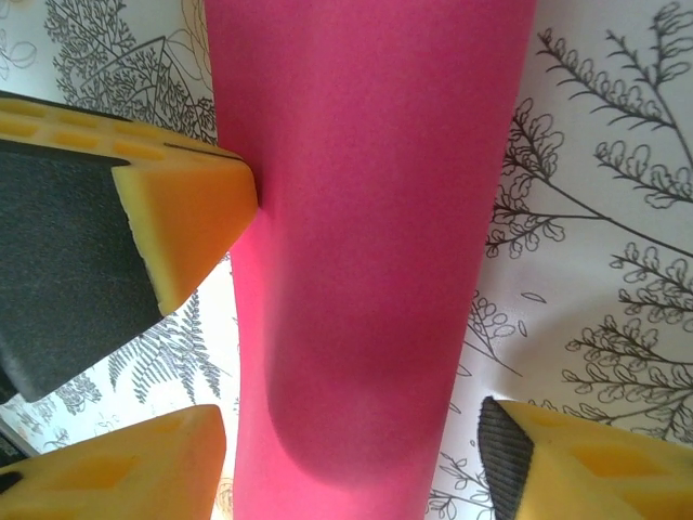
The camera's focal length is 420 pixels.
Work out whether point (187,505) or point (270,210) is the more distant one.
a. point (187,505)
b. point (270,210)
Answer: b.
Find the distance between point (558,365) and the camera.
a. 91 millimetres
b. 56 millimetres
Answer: a.
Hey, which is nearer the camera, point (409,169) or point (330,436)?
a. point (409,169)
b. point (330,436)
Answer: a.
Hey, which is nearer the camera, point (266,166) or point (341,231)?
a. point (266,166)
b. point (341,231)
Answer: b.
